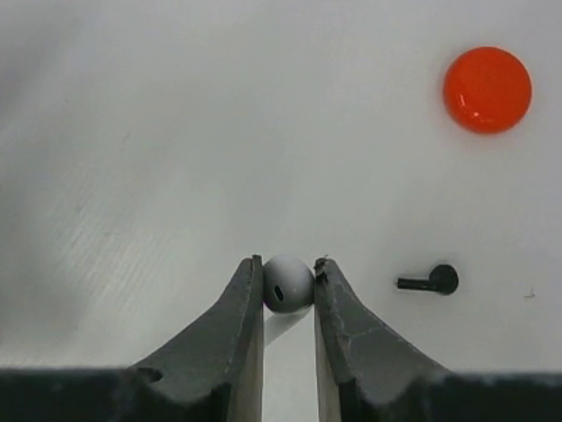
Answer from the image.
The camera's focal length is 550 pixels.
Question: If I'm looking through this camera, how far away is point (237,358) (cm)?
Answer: Approximately 8.3cm.

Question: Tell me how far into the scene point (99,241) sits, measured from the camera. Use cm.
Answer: It's roughly 29.0cm from the lens.

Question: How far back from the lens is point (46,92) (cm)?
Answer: 30.0cm or so.

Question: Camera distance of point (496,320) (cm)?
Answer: Its depth is about 29.4cm.

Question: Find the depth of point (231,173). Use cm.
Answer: I'd estimate 29.9cm.

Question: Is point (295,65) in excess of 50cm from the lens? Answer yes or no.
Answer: No.

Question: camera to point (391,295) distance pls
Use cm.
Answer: Around 29.3cm.

